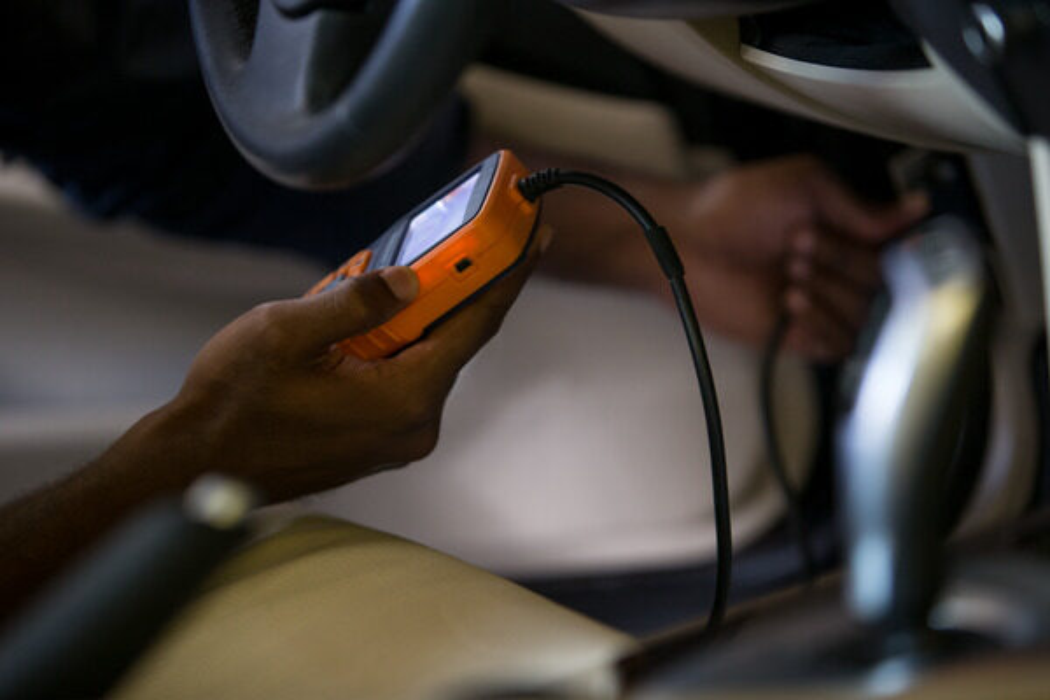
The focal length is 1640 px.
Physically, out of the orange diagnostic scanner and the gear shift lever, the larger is the gear shift lever.
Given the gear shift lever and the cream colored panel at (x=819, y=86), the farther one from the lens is the cream colored panel.
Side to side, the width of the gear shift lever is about 4 cm.
